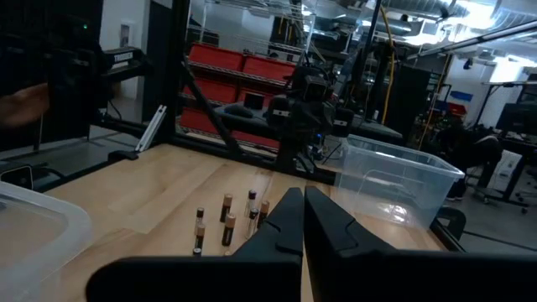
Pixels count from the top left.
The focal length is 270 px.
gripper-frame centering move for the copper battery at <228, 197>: 3 inches to the left; 7 inches down
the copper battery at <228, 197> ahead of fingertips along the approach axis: 12 inches
